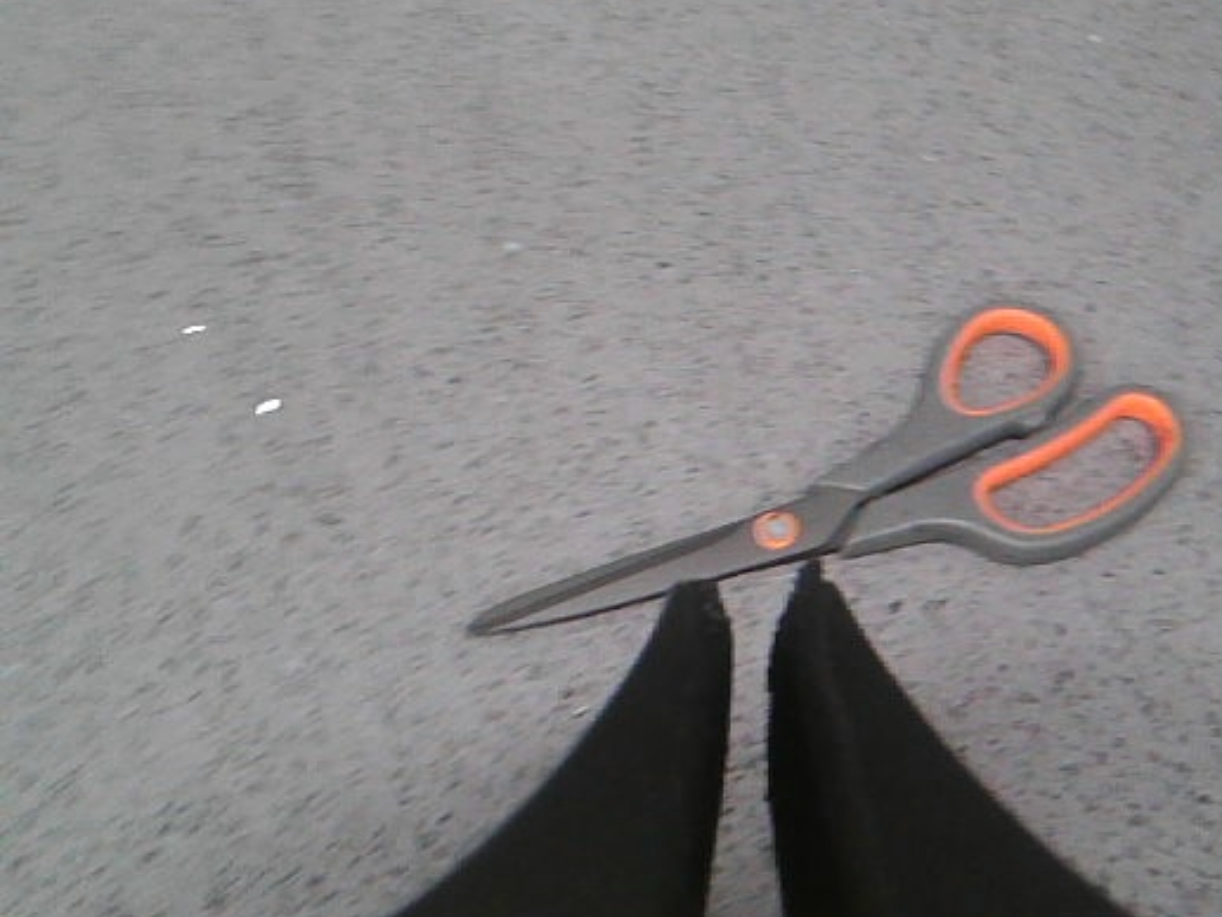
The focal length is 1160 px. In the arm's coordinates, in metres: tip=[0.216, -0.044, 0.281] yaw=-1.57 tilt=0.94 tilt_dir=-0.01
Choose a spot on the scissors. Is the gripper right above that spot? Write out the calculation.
Scissors: at (901, 495)
Going straight down, the gripper lands at: (709, 912)
Error right in the image ≈ 0.048 m
Error up in the image ≈ 0.101 m
Image right, in the arm's axes = (cos(yaw), sin(yaw)) = (cos(-1.57), sin(-1.57)) = (0.001, -1.000)
Image up, in the arm's axes = (-sin(yaw), cos(yaw)) = (1.000, 0.001)
Move = error right · image right + error up · image up = 0.048 · (0.001, -1.000) + 0.101 · (1.000, 0.001) = (0.101, -0.048) m
New position = tip + move = (0.216, -0.044) + (0.101, -0.048) = (0.317, -0.092) m
Length of the move = √(0.101² + (-0.048)²) = 0.112 m
Lined up (within 0.02 m)? 0.112 ≥ 0.02, so no
